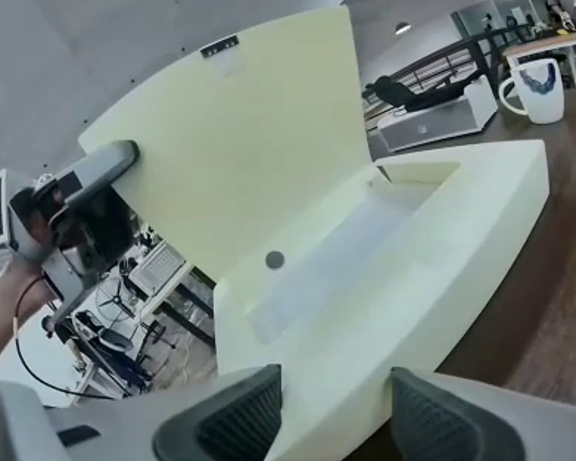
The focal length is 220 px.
1. What's the distance to the lid @ (245, 139) from the camera position? Use centimeters.
~23.8 centimeters.
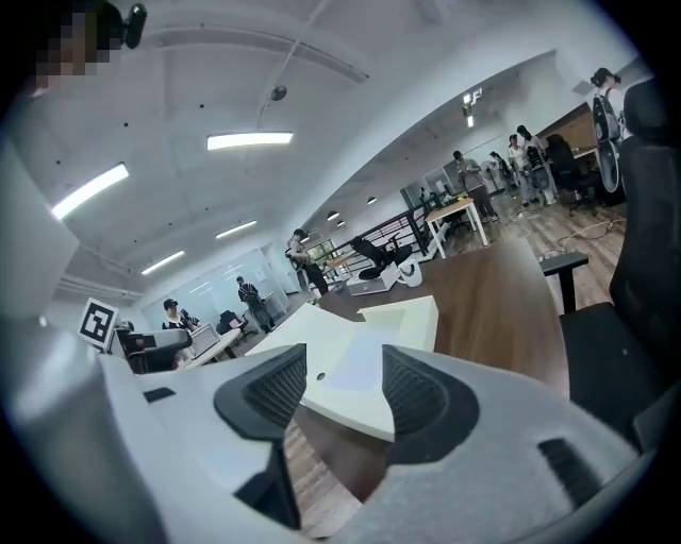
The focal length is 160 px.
2. What's the distance to the spot at pixel (375, 351) from the camera position? Use centimeters.
~37.4 centimeters.
